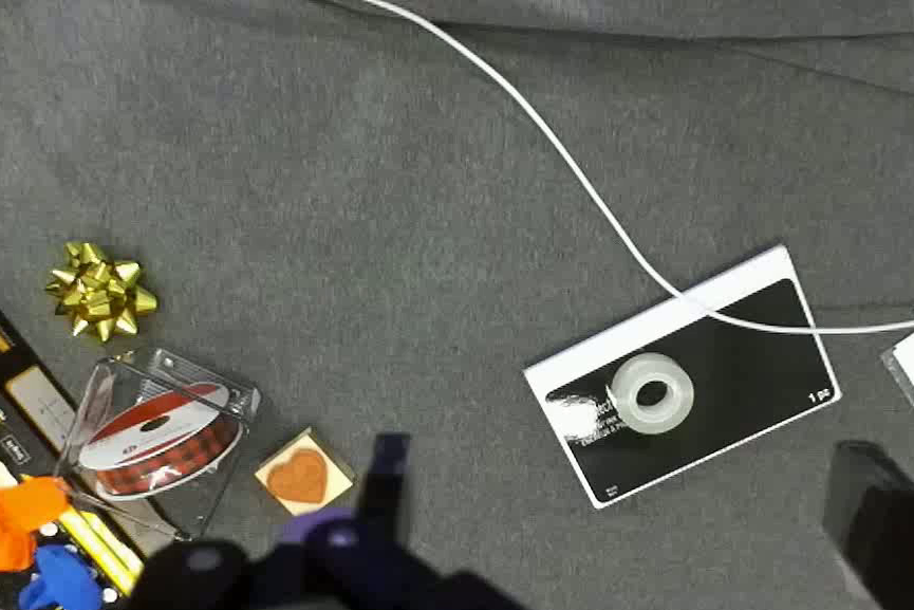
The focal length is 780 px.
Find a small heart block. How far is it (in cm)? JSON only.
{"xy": [305, 472], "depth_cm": 55.5}
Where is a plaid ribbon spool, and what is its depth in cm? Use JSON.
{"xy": [163, 448], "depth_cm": 46.8}
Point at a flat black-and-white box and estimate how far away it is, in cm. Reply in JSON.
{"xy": [741, 386], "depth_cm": 54.8}
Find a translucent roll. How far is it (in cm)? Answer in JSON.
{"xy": [675, 404], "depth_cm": 53.8}
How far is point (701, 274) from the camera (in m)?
0.533
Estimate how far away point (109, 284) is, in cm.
50.9
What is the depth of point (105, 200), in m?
0.513
